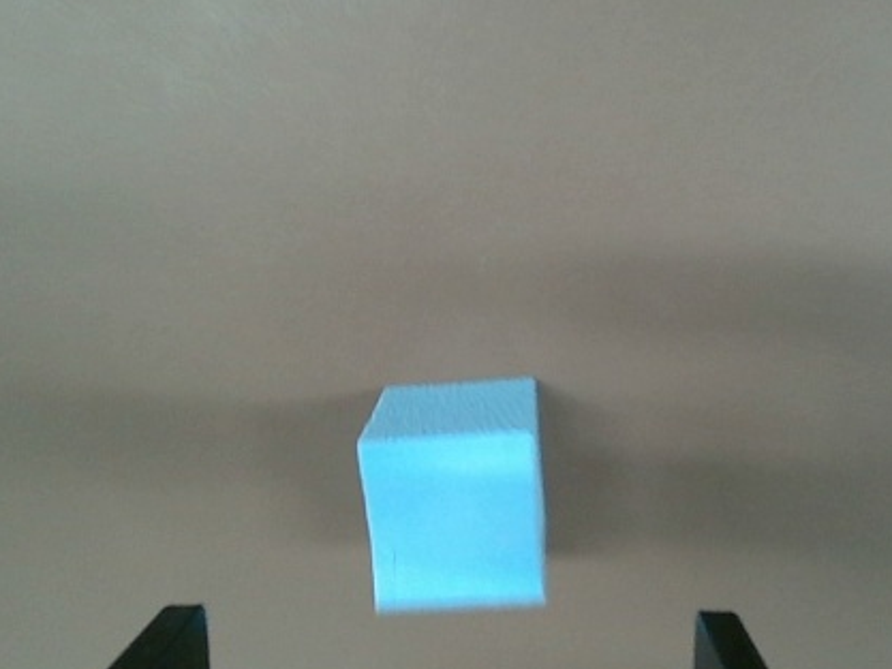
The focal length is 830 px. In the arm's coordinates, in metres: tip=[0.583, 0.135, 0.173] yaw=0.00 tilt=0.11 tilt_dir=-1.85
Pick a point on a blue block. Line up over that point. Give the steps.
Blue block: at (450, 462)
Spot straight below the gripper: (489, 428)
Offset right in the image ≈ -0.013 m
Offset up in the image ≈ -0.010 m
Image right, in the arm's axes = (cos(yaw), sin(yaw)) = (cos(0.00), sin(0.00)) = (1.000, 0.000)
Image up, in the arm's axes = (-sin(yaw), cos(yaw)) = (0.000, 1.000)
Move = offset right · image right + offset up · image up = -0.013 · (1.000, 0.000) + (-0.010) · (0.000, 1.000) = (-0.013, -0.010) m
Goal = tip + move = (0.583, 0.135) + (-0.013, -0.010) = (0.570, 0.125) m
Length of the move = √((-0.013)² + (-0.010)²) = 0.016 m
Lined up already (within 0.02 m)? 0.016 < 0.02, so yes
